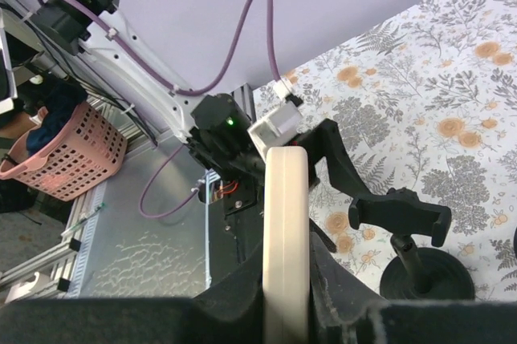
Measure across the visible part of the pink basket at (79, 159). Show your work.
Physical size ≈ 26.9 cm
Opposite edges: (22, 182), (113, 127)
Size in the image = √((113 − 22)² + (182 − 127)²) = 106 px
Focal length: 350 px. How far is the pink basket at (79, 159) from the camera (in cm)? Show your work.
Depth = focal length × physical size / size in the image = 350 × 26.9 / 106 = 88.8 cm
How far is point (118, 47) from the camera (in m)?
0.43
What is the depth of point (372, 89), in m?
0.68
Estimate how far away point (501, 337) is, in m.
0.03
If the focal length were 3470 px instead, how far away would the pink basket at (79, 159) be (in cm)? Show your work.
Depth = focal length × physical size / size in the image = 3470 × 26.9 / 106 = 880.6 cm
